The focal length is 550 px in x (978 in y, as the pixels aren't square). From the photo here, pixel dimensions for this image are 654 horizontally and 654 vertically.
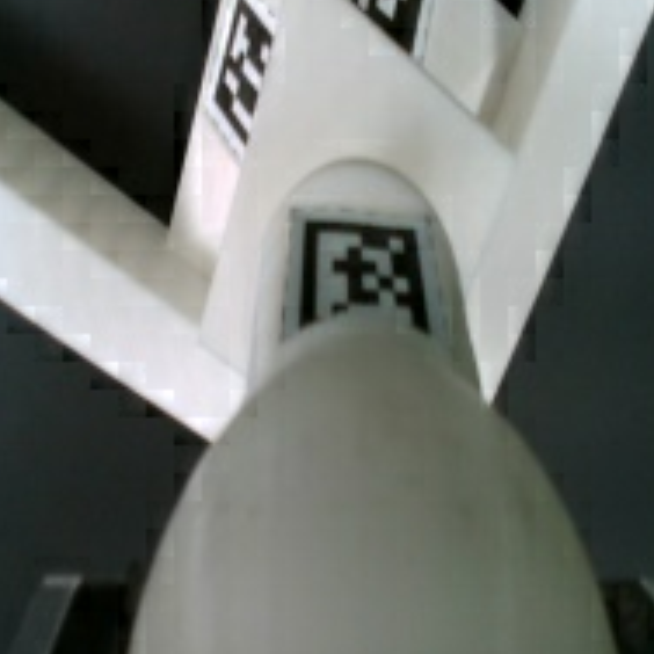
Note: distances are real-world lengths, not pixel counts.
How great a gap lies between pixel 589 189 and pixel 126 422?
17.7 cm

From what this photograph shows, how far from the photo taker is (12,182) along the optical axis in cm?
15.6

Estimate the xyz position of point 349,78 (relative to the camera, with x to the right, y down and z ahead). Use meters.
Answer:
(0.005, -0.030, 0.119)

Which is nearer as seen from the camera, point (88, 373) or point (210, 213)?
point (210, 213)

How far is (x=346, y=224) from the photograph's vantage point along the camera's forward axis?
9.5 cm

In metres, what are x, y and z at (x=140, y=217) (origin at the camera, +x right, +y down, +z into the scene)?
(-0.063, -0.021, 0.185)

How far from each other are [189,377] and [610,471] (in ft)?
0.56

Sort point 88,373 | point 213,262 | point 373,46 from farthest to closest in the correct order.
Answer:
point 88,373 → point 213,262 → point 373,46

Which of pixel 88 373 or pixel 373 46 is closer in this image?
pixel 373 46

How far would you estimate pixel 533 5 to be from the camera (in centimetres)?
17.3

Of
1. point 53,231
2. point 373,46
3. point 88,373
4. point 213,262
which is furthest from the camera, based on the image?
point 88,373

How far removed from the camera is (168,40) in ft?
0.58

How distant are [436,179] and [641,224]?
0.12 metres

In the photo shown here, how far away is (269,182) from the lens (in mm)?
125

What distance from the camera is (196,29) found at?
17.6 centimetres

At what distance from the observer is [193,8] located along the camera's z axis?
17.4 centimetres

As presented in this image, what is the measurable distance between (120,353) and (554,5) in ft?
0.47

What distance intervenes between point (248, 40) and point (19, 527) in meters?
0.15

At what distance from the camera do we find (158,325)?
0.17 metres

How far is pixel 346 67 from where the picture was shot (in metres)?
0.12

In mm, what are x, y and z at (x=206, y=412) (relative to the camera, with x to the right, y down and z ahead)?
(-38, 15, 174)

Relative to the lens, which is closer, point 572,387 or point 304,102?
point 304,102

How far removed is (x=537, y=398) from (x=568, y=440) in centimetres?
1.9
